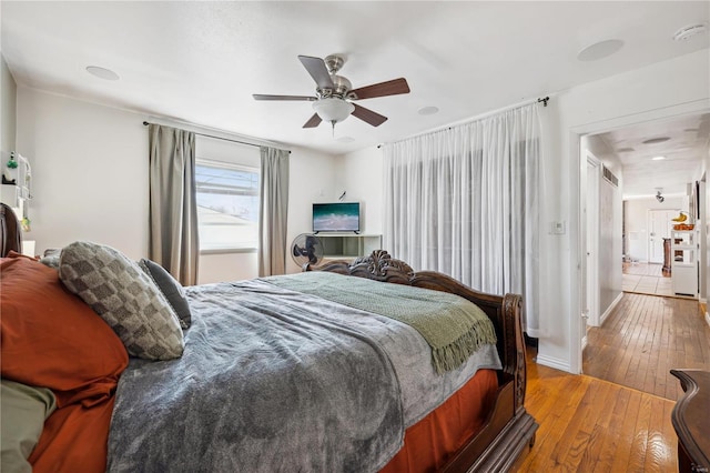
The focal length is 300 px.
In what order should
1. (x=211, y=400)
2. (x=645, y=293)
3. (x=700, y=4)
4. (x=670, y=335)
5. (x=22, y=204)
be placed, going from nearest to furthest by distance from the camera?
(x=211, y=400) → (x=700, y=4) → (x=22, y=204) → (x=670, y=335) → (x=645, y=293)

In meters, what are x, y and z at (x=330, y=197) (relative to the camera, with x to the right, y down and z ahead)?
(-0.44, -0.69, 5.18)

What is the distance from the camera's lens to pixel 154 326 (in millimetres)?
964

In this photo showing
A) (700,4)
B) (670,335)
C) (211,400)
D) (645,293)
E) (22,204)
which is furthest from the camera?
(645,293)

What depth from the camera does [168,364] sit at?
0.92m

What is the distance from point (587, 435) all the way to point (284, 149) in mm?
4455

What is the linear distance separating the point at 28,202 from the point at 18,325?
3031 mm

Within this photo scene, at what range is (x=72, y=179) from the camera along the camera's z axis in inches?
116

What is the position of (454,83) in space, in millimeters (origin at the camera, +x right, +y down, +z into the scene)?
(876, -1346, 2615)

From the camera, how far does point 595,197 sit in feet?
11.9

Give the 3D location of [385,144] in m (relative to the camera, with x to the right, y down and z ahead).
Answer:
(0.44, -1.33, 4.32)

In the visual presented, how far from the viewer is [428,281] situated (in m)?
2.01

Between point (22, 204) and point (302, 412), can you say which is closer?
point (302, 412)

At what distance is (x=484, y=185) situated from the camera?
10.5 feet

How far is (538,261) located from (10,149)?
15.4 ft

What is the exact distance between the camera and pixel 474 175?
331 centimetres

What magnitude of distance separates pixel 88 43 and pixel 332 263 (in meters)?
2.43

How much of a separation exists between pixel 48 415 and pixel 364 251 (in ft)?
13.9

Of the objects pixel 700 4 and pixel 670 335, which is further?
pixel 670 335

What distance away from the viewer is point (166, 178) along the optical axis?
11.3 feet

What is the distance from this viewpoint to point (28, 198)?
2477mm

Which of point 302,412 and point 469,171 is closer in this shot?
point 302,412

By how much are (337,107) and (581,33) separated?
1.66m
